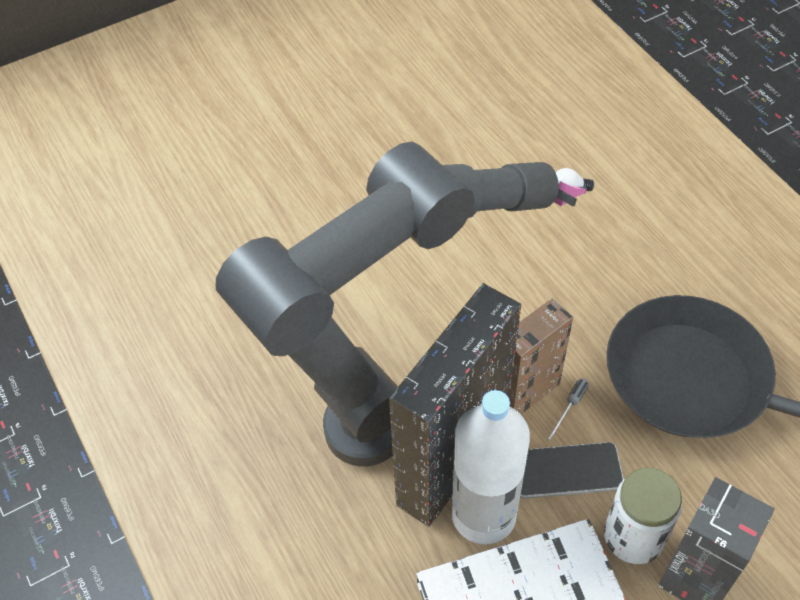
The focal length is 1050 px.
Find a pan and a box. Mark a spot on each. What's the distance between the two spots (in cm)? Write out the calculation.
Pan: pixel (693, 367), depth ≈ 154.9 cm
Box: pixel (716, 544), depth ≈ 119.5 cm
Difference in the image plane ≈ 19.4 cm
Depth difference = 154.9 - 119.5 = 35.4 cm
Distance = √(difference in the image plane² + depth difference²) = √(19.4² + 35.4²) = 40.4 cm
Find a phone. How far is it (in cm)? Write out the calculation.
Position in the image: (571, 470)
Edges: (568, 445), (572, 494)
Size in the image = √((572 - 568)² + (494 - 445)²) = 49 px
Real size ≈ 7.1 cm
Distance from the camera = focal length · real size / size in the image = 1050 · 7.1 / 49 = 152.1 cm
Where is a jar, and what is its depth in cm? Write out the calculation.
Position in the image: (643, 515)
Edges: (613, 501), (672, 529)
Size in the image = √((672 - 613)² + (529 - 501)²) = 65 px
Real size ≈ 7.7 cm
Distance from the camera = focal length · real size / size in the image = 1050 · 7.7 / 65 = 124.4 cm
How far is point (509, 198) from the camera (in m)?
1.308
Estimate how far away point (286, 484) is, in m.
1.461
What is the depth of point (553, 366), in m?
1.471
